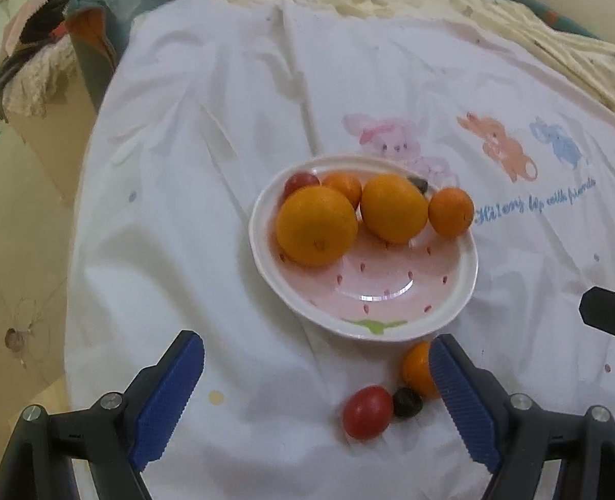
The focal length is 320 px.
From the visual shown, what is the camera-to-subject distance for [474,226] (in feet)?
0.95

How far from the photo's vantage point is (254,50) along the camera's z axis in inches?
17.86

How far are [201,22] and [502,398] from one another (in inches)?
26.12

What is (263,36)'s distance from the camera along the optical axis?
1.633 ft

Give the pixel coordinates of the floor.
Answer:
(32,241)

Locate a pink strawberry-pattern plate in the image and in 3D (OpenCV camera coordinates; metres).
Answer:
[415,301], at (0.088, 0.042, 0.244)

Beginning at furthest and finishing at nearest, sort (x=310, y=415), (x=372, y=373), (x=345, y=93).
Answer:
(x=345, y=93) > (x=372, y=373) > (x=310, y=415)

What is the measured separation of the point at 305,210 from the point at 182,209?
10.8 cm

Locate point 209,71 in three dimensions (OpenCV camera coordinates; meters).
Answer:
(-0.150, -0.270, 0.408)

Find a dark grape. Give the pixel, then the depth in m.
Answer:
[408,403], 0.187 m

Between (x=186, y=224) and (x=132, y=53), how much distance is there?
0.30 m

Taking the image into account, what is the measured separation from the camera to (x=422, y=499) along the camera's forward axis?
150 millimetres

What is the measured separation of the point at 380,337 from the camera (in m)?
0.20

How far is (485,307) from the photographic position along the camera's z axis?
239mm

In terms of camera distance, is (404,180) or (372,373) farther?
(404,180)

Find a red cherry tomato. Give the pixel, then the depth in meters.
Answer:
(367, 411), 0.177 meters

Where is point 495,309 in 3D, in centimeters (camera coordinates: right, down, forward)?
(16.3, 5.2, 23.6)

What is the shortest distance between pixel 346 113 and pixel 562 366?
0.38 meters

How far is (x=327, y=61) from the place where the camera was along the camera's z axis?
0.45 metres

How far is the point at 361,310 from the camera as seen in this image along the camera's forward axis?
0.24 metres

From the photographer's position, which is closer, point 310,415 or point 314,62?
point 310,415
